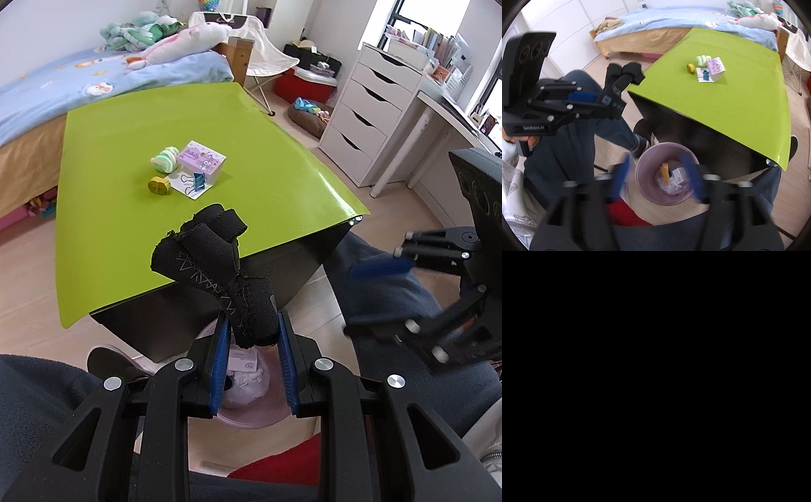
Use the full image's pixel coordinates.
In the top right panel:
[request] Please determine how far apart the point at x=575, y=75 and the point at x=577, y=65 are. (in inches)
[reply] 72.2 in
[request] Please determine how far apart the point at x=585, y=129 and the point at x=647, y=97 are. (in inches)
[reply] 6.5 in
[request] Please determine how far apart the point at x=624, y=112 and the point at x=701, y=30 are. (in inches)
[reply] 28.5 in
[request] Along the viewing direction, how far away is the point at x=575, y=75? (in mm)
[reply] 233 mm
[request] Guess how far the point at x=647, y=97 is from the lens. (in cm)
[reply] 27.4 cm
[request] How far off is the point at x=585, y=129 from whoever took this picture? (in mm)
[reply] 239 mm
